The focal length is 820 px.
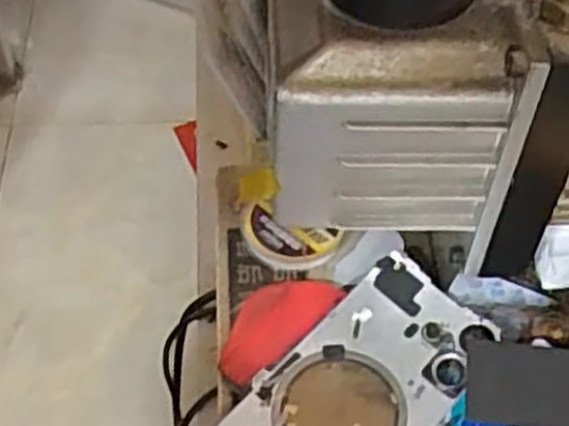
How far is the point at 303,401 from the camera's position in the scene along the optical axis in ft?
1.098

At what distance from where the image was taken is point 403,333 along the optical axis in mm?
350

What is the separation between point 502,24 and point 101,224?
1.535 m

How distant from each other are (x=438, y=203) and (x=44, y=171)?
1.581 meters

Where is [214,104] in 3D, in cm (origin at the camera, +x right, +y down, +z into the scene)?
(-6.4, -10.0, 75.1)

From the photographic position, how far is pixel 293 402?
0.335m

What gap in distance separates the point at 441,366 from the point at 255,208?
0.116 m

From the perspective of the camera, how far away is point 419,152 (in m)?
0.291

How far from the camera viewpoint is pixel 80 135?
6.054 ft

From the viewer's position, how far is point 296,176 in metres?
0.301

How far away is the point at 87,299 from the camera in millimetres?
1604

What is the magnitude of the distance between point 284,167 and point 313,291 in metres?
0.091

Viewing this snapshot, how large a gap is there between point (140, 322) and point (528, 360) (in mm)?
1304

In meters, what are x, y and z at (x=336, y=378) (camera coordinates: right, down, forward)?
(0.022, 0.068, 0.341)

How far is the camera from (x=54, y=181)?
5.865 feet

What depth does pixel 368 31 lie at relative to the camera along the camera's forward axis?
0.269 metres

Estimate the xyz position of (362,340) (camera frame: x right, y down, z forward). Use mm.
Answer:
(33, 53, 350)
